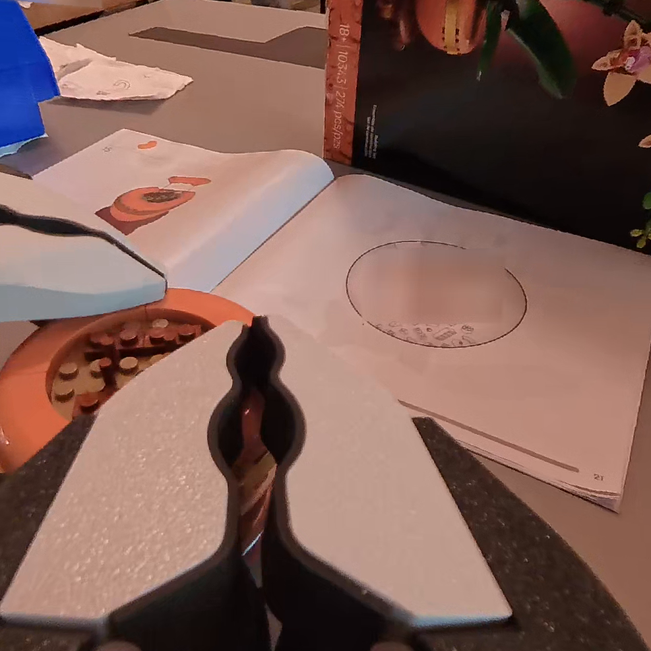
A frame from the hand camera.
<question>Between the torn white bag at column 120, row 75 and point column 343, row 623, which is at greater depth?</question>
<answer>torn white bag at column 120, row 75</answer>
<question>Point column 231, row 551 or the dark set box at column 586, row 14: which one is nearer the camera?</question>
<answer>point column 231, row 551</answer>
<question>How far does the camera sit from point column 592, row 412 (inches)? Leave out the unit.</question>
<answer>8.9</answer>
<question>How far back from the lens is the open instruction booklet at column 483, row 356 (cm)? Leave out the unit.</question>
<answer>25.0</answer>
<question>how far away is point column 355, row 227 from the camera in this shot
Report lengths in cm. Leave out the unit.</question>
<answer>32.6</answer>
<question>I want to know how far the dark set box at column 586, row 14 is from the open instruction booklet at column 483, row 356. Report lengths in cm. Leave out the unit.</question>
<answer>16.5</answer>
